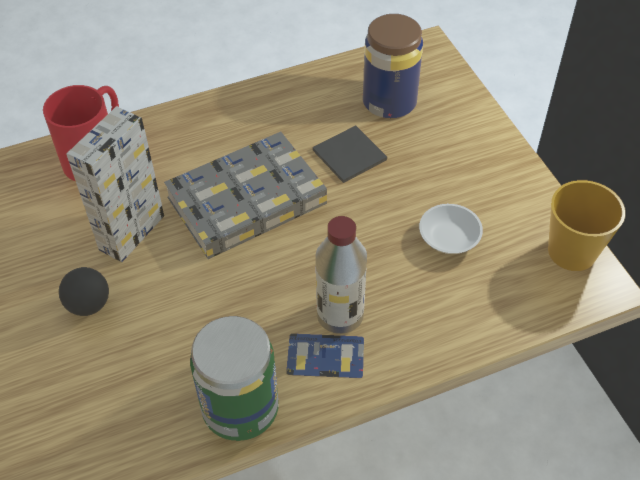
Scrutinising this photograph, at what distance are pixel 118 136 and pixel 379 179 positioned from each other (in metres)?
0.359

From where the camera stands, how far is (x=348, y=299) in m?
0.988

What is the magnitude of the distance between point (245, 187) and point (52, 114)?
0.265m

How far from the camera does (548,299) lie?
1069 mm

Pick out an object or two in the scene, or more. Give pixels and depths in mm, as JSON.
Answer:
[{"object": "bottle", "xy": [340, 277], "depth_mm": 953}, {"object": "bowl", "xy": [451, 228], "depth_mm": 1130}]

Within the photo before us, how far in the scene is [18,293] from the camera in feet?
3.543

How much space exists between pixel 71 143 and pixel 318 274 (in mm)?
379

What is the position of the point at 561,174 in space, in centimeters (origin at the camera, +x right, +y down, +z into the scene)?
(45.4, -12.3, 169.6)

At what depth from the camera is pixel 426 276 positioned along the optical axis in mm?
1091

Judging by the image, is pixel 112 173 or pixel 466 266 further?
pixel 466 266

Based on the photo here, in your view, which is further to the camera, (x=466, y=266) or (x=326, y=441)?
(x=326, y=441)

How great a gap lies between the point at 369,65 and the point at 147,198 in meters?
0.344

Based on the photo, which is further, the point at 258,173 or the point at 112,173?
the point at 258,173

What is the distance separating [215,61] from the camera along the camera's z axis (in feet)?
7.917

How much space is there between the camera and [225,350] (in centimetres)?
88.4

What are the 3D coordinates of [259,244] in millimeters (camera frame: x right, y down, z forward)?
(-75, 6, 1122)

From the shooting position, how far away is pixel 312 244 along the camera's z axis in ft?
3.680

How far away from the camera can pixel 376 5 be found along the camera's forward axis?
2552 millimetres
